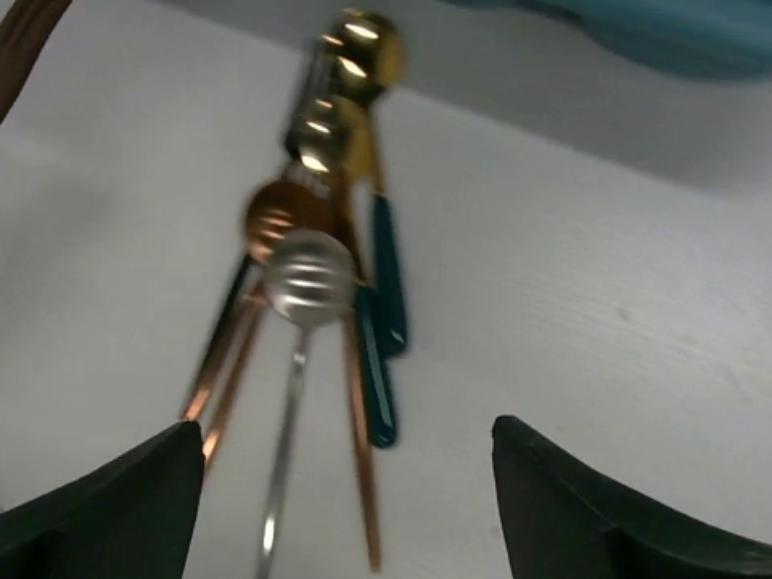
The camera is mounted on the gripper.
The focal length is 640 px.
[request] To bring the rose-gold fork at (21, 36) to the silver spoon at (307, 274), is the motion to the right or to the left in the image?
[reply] right
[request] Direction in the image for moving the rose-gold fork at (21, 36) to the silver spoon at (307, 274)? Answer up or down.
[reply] down
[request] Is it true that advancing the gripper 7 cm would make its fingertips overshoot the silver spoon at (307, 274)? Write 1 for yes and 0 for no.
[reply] 0
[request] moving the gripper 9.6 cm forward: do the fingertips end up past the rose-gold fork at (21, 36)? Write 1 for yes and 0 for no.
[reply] 0
